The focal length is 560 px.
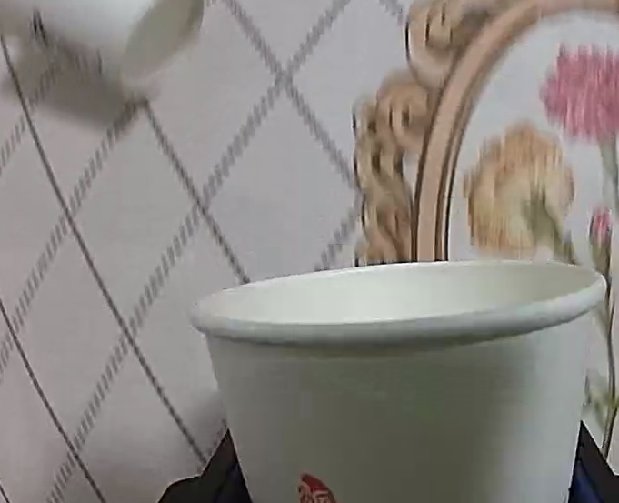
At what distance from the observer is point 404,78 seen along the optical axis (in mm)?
225

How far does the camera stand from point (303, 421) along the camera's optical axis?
7.5 centimetres

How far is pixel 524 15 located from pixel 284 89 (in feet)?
0.364

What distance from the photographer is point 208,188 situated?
235mm

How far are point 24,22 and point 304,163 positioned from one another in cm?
14.0

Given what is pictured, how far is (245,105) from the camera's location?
9.30 inches

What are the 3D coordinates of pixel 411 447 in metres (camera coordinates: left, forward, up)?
(-0.013, 0.071, -0.026)

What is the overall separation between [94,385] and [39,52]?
17.4 centimetres

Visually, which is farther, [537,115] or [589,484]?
[537,115]

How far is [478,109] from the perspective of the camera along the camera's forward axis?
0.218 meters

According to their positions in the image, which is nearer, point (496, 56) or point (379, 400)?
point (379, 400)

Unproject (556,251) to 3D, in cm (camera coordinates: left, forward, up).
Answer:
(-9.8, 20.7, 0.1)

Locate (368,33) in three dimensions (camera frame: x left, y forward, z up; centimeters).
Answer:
(-2.3, 23.1, 9.5)

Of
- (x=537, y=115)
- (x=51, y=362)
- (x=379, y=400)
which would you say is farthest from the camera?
(x=51, y=362)

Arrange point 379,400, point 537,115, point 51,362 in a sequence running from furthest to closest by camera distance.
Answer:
point 51,362 > point 537,115 > point 379,400

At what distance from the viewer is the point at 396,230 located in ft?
0.718

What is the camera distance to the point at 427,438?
0.231 ft

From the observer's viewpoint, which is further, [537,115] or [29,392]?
[29,392]

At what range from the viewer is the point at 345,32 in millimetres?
232

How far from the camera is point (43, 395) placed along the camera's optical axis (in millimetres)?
240

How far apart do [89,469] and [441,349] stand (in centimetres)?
22.2

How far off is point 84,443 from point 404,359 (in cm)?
21.6

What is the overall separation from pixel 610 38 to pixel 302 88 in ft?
0.460
